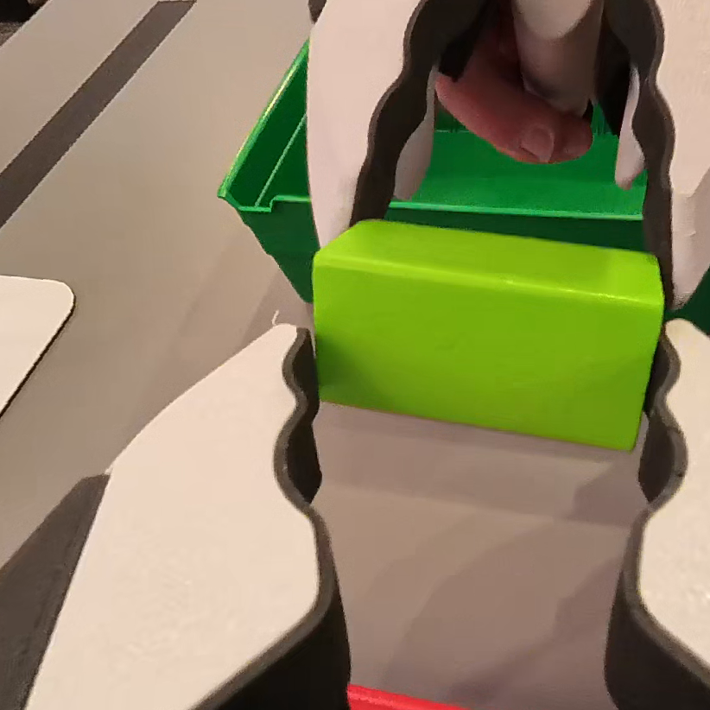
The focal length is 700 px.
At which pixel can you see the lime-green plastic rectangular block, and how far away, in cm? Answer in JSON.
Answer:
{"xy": [482, 342], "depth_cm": 11.9}

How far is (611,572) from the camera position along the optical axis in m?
0.32

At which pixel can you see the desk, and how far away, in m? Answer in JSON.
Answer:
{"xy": [155, 199], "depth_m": 0.600}

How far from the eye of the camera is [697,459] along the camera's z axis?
8.4cm

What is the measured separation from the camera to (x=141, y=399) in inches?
18.60

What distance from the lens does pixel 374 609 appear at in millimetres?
344

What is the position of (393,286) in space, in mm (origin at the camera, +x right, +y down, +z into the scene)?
(8, -11, 121)

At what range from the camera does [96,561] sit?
0.08m

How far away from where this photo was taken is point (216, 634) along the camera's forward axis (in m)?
0.07

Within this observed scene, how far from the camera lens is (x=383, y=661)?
0.33 metres

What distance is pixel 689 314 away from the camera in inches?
14.51
